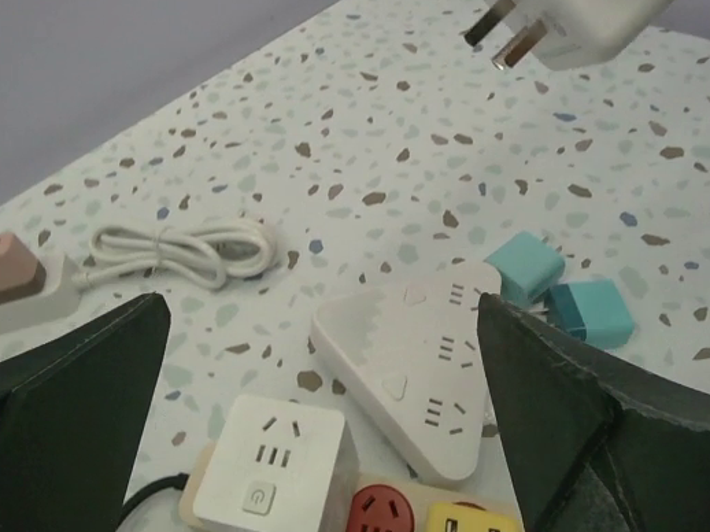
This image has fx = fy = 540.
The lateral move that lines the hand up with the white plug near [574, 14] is 7.9 cm right.
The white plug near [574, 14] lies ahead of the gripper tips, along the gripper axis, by 7.6 cm.
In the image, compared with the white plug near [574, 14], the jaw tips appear lower.
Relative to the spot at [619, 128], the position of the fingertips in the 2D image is lower.
